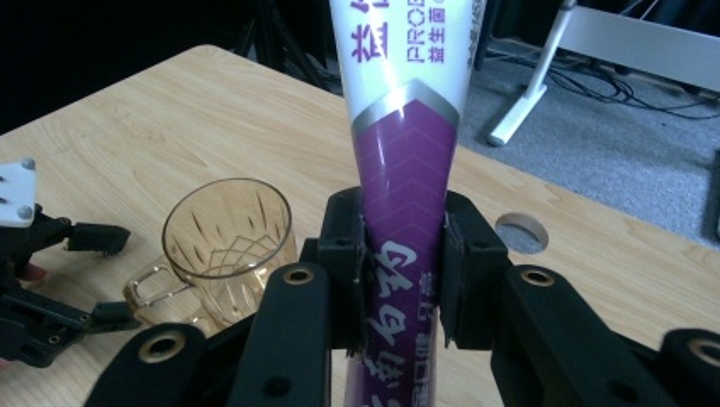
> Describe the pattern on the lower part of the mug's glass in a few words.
Crisscrossing diamond-like lines
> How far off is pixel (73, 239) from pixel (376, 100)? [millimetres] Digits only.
317
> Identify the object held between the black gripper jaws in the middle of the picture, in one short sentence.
It is a purple and white toothpaste tube.
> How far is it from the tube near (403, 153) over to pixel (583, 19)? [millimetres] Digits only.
1559
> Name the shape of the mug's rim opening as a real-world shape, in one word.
Circle
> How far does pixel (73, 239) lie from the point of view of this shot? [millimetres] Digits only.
292
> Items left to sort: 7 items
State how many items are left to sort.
7 items
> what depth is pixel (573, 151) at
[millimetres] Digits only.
1344
